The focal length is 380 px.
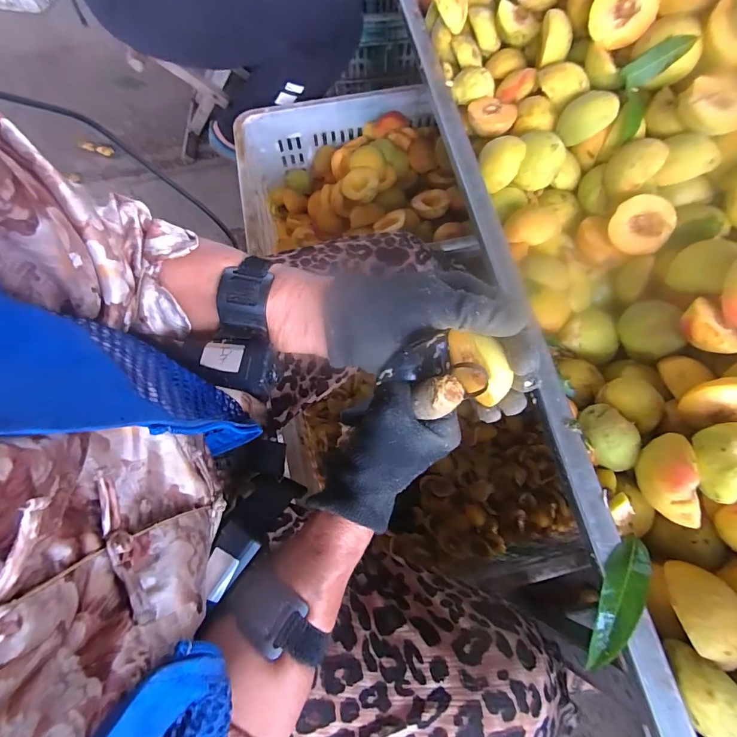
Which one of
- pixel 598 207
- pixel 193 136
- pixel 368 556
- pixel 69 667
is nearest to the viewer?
pixel 69 667

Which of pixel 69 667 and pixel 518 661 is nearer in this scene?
pixel 69 667

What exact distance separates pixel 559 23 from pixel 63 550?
2.049 feet

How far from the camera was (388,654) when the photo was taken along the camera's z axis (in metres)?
0.278

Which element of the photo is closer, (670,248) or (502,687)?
(502,687)

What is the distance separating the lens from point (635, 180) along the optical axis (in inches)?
14.82

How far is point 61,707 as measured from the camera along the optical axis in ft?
0.447

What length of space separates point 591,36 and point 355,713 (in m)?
0.653

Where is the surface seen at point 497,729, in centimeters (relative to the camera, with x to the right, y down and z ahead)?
(8.5, 23.7, 25.2)

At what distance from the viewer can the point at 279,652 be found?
238mm

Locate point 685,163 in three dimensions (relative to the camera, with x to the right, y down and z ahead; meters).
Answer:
(0.302, -0.195, 0.365)

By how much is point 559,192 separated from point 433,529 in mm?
443

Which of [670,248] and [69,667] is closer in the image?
[69,667]

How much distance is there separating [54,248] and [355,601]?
0.304 metres

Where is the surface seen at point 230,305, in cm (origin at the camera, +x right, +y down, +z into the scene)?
(-9.8, -4.5, 27.4)

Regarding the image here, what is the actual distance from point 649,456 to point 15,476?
36.8 cm

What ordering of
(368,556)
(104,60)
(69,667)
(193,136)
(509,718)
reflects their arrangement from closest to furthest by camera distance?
(69,667)
(509,718)
(368,556)
(193,136)
(104,60)

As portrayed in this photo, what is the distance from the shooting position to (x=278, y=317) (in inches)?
11.02

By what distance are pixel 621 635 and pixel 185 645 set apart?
26.9cm

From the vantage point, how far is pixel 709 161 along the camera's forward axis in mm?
360

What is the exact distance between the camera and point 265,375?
0.868 ft

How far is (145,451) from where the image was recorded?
0.705 feet

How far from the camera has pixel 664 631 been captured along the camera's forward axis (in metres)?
0.272
